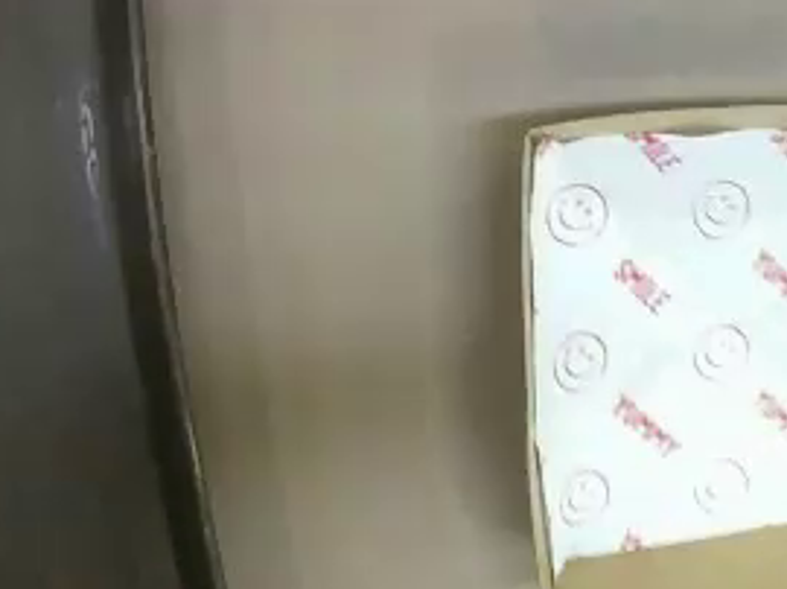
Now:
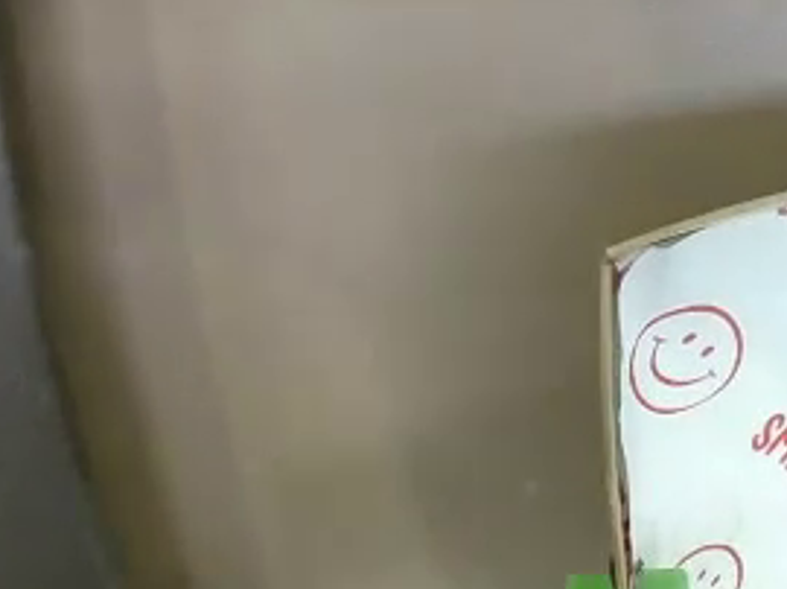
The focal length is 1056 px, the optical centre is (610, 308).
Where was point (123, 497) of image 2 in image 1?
[172, 356]
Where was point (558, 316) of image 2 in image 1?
[485, 218]
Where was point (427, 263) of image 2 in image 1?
[402, 182]
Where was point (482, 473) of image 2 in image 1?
[432, 330]
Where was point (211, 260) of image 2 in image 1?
[256, 179]
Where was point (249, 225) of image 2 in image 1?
[284, 155]
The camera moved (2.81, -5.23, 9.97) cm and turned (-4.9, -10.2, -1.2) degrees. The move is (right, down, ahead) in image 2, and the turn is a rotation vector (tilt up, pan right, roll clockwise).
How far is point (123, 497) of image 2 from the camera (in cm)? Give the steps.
Same point in image 1: (172, 356)
Lens distortion: too large to triangulate
Depth ~ 19.9 cm
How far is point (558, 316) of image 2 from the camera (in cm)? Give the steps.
Same point in image 1: (485, 218)
Lens distortion: small
Without the rotation = (485, 218) rotated by (4.9, 10.2, 1.2) degrees = (676, 126)
Shift in y = 126 - 316 = -190 px
Pixels from centre = 126 - 308 = -182 px
Depth = (focal length * move down - pixels from centre * move ahead) / shift = (1056 * (-5.23) - (-182) * 9.97) / (-190) = (-5522.88 - (-1814.54)) / (-190) = -3708.34 / (-190) = 19.5 cm
